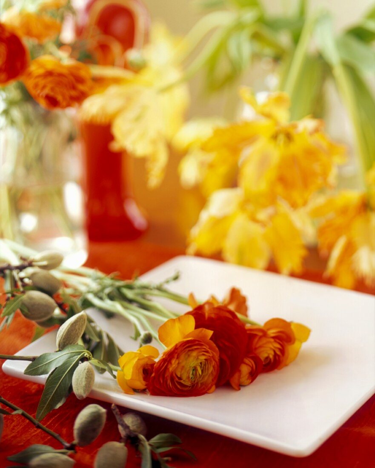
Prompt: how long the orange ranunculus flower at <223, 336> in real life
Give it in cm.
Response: I make the orange ranunculus flower at <223, 336> about 6.2 centimeters.

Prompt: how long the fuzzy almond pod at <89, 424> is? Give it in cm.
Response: Probably 3.4 centimeters.

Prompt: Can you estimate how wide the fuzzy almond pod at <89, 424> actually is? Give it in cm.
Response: Maybe 2.1 centimeters.

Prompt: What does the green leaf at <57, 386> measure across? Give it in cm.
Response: That'd be about 2.1 centimeters.

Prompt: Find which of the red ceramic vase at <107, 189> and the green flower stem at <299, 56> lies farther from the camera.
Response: The more distant is the red ceramic vase.

